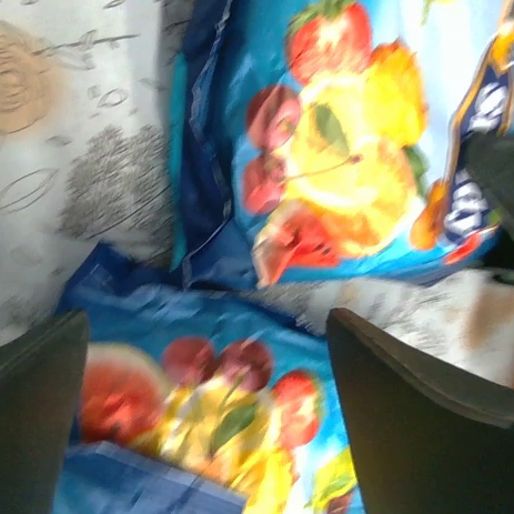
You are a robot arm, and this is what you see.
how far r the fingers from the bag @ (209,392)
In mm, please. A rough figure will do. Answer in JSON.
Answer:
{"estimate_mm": 36}
